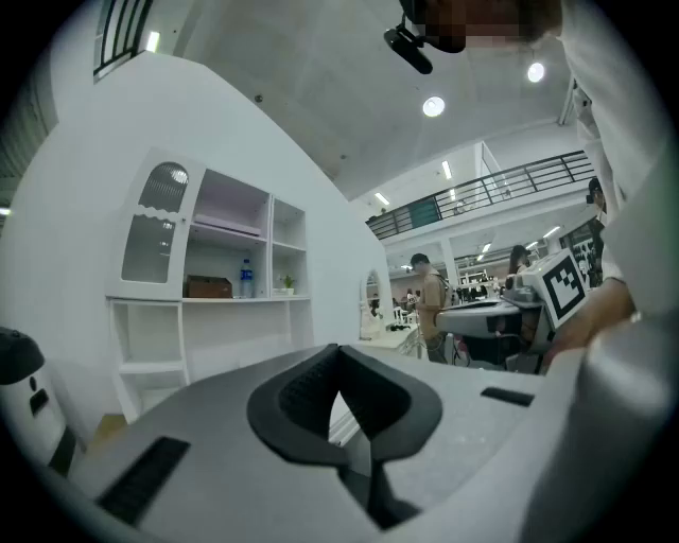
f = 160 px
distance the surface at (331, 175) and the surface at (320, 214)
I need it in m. 4.65
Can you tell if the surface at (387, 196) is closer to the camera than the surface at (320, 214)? no
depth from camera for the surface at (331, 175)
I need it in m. 5.32
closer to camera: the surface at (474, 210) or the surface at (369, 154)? surface at (474, 210)
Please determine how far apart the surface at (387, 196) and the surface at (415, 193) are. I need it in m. 0.94
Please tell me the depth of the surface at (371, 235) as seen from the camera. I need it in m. 2.53
